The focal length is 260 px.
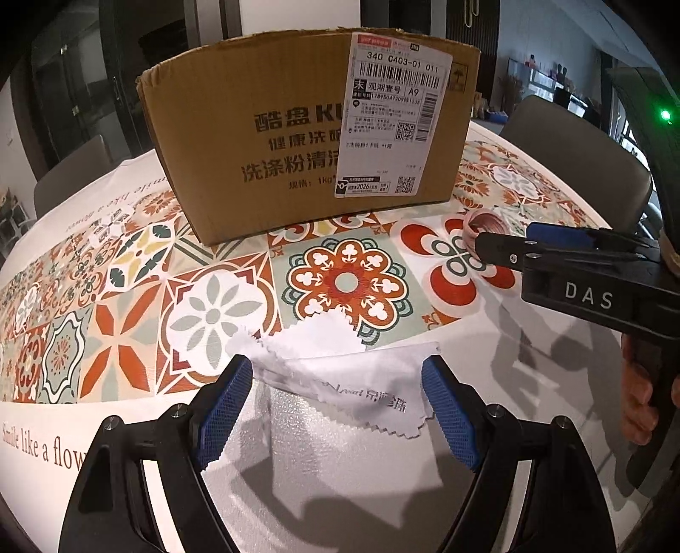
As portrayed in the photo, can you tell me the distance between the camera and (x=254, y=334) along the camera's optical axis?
0.479ft

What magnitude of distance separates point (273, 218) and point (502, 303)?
0.18m

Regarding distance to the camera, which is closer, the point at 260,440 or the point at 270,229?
the point at 260,440

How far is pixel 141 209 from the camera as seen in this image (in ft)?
0.83

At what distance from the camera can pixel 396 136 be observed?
159 mm

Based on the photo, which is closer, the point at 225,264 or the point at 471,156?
the point at 225,264

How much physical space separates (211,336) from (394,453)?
0.399ft

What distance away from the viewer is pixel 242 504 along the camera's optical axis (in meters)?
0.09

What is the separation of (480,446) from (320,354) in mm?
94

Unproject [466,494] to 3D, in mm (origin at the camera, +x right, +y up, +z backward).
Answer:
(62, -99, -86)

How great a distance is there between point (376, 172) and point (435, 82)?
84mm

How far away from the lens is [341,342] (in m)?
0.14

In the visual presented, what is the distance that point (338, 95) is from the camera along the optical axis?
0.13 meters

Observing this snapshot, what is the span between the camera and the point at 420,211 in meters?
0.21

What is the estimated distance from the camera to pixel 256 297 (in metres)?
0.16

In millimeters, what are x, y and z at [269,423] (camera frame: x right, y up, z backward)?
(-33, -66, -115)

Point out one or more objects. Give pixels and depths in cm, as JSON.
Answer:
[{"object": "cardboard box", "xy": [315, 141], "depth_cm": 15.0}, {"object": "white shipping label", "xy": [391, 115], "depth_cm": 14.5}, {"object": "white cloth", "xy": [340, 379], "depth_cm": 12.6}]

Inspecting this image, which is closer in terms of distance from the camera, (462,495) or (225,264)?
(462,495)
